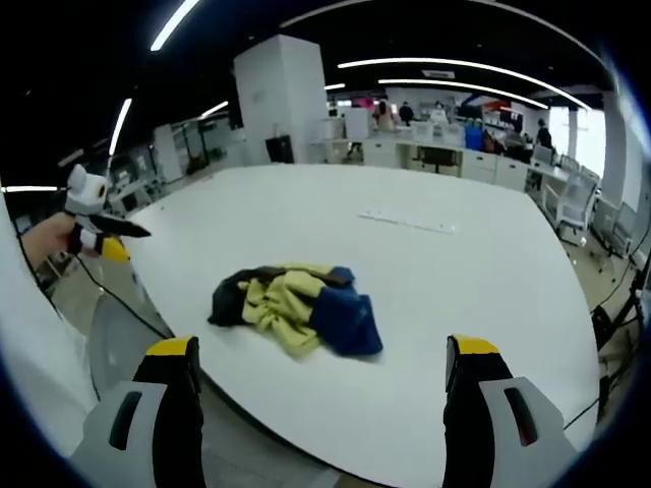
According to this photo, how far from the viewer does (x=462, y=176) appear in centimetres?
188.6

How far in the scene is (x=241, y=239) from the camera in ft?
2.049

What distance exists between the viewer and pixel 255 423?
0.214 m

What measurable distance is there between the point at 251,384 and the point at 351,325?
172 mm

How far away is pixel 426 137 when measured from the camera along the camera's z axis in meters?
1.957

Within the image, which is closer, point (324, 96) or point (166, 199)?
point (166, 199)

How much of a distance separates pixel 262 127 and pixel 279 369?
339.4cm

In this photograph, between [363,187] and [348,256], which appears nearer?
[348,256]

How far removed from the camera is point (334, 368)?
27.1 cm

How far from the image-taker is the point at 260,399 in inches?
9.23

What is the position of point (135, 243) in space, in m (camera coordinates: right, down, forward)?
(-0.878, -0.006, 0.739)

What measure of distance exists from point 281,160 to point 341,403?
2.800 meters

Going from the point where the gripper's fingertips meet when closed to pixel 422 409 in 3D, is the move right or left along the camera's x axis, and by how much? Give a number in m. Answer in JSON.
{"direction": "right", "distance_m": 0.117}

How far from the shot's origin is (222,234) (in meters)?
0.672

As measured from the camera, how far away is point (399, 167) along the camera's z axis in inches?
95.75

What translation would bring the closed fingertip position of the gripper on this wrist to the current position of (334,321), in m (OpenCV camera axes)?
(0.007, 0.055, 0.166)

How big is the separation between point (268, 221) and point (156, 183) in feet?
19.524

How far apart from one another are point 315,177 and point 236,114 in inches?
126.96

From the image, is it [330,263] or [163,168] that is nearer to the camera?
[330,263]

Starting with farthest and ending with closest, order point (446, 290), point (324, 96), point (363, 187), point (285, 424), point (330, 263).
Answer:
point (324, 96), point (363, 187), point (330, 263), point (446, 290), point (285, 424)

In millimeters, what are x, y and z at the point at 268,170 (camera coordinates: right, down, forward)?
(-380, -529, 1438)

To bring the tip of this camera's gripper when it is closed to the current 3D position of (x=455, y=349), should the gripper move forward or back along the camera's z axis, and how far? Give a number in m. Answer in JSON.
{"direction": "back", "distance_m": 0.045}

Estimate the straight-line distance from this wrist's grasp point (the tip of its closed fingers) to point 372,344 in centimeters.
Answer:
18.6

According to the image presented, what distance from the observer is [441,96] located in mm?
4948

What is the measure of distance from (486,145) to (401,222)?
210.4 centimetres

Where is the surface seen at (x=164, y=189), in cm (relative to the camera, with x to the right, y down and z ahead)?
(-437.1, -153.3, 469.5)

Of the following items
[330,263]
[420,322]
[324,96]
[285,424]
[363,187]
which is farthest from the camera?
[324,96]
